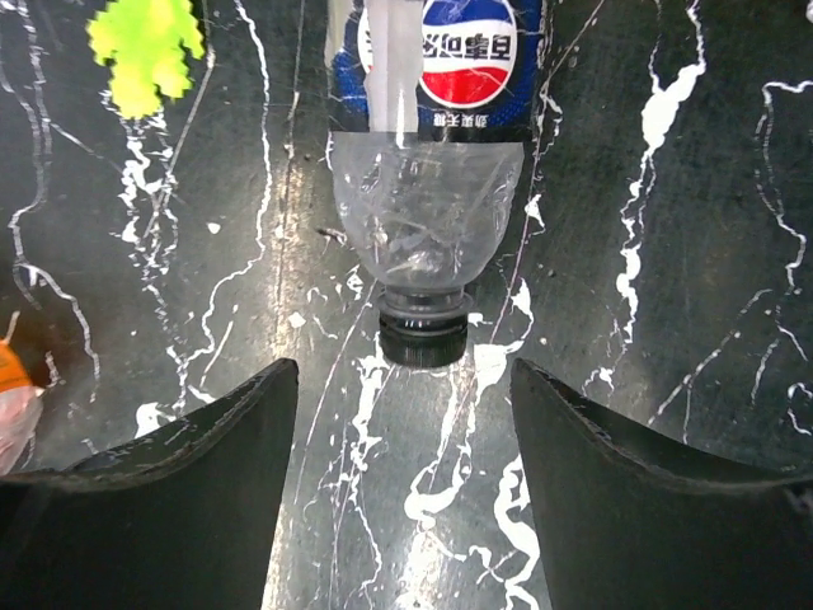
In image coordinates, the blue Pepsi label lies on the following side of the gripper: right.
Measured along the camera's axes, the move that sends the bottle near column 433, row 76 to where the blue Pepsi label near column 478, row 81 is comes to 1.0 cm to the right, 0.2 cm down and 0.1 cm back.
